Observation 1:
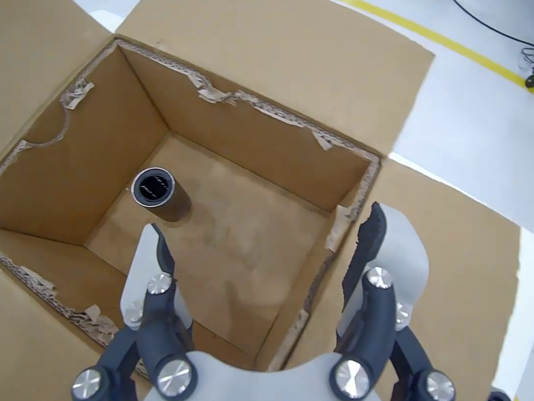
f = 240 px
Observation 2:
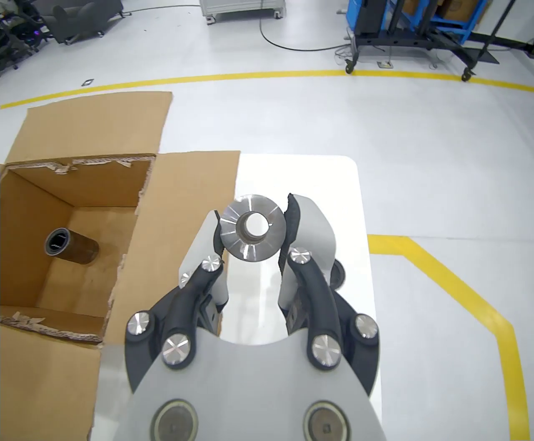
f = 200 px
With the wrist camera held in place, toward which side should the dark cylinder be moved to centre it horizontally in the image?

Right.

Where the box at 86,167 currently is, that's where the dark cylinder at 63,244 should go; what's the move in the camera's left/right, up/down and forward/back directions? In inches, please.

2.4 inches to the right, 4.9 inches up, 0.9 inches back.

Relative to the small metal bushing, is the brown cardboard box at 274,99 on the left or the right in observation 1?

Right.

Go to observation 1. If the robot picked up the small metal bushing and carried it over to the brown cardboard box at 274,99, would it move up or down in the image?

Up.

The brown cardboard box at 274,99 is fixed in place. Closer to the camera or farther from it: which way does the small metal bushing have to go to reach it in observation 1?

Closer.

